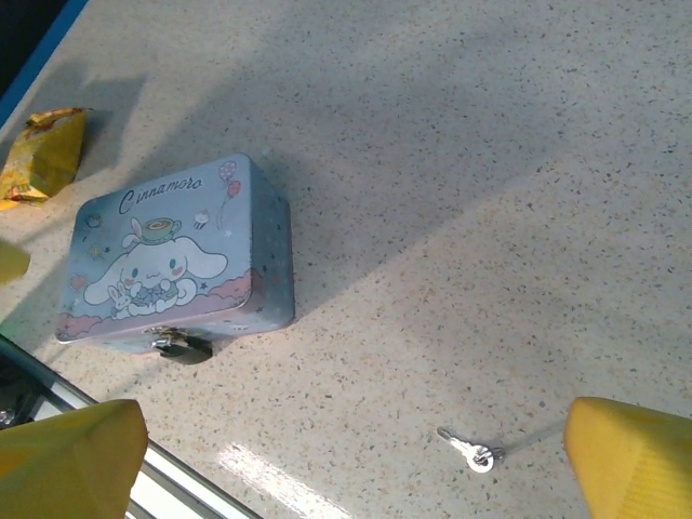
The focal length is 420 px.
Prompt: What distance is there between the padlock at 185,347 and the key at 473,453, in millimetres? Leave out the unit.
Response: 228

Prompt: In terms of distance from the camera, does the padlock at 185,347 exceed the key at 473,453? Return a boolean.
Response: True

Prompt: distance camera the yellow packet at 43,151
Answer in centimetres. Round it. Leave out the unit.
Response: 48

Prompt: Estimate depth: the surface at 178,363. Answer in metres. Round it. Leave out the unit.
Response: 0.37

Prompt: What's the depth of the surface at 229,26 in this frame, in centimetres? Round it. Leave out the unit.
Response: 51

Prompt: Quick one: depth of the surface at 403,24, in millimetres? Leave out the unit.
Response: 424

